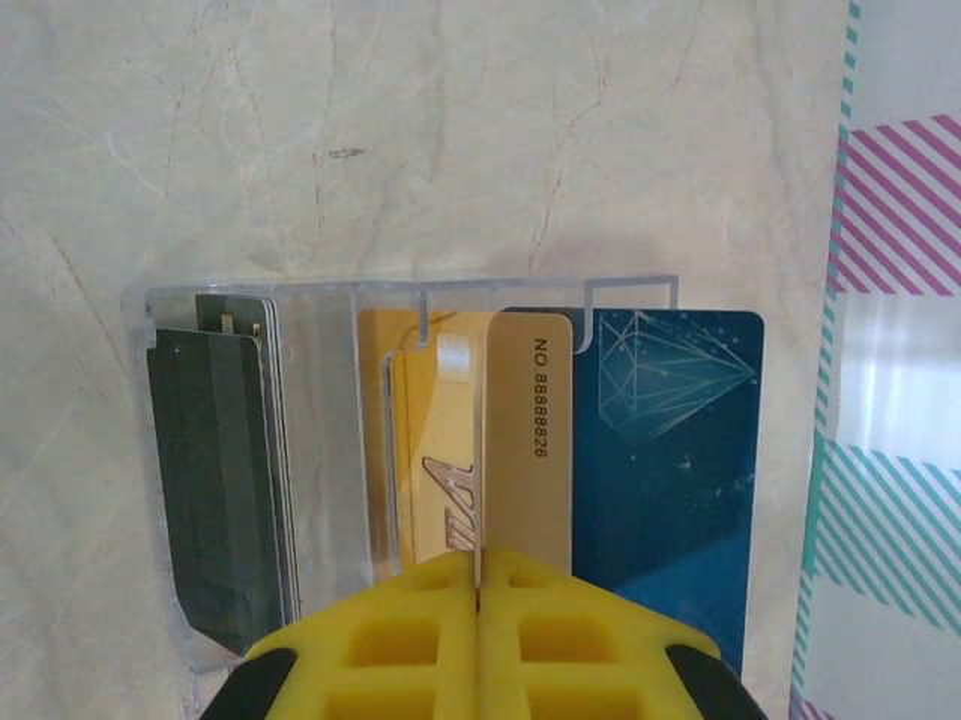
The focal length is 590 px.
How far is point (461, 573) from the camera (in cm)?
8.1
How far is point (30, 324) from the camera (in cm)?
14.9
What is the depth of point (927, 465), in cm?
30.3
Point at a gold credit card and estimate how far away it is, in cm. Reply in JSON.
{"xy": [422, 408], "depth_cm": 13.3}
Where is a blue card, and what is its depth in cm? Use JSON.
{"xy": [665, 378], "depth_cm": 11.9}
